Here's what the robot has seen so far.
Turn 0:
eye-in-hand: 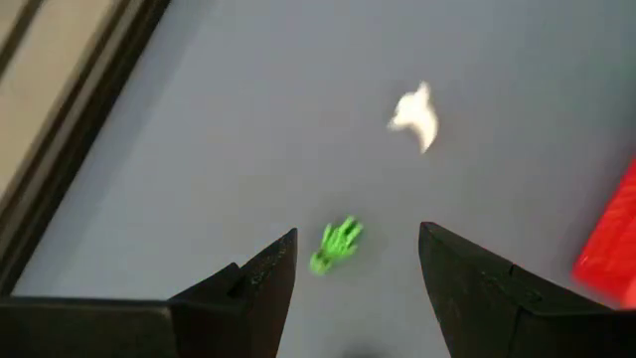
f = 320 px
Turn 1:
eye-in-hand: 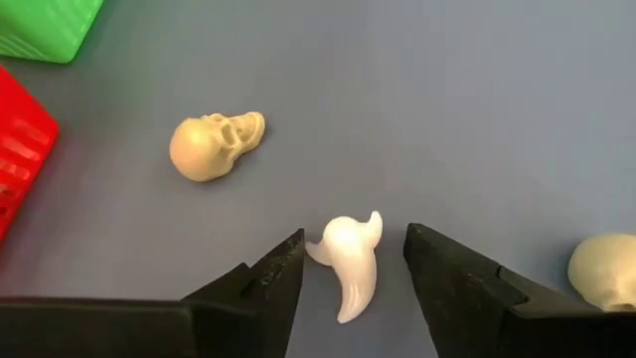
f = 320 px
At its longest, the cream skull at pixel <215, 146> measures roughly 3.1cm.
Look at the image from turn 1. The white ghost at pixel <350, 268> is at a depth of 10.2cm.
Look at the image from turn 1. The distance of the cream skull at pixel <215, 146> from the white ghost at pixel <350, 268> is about 6.0cm.
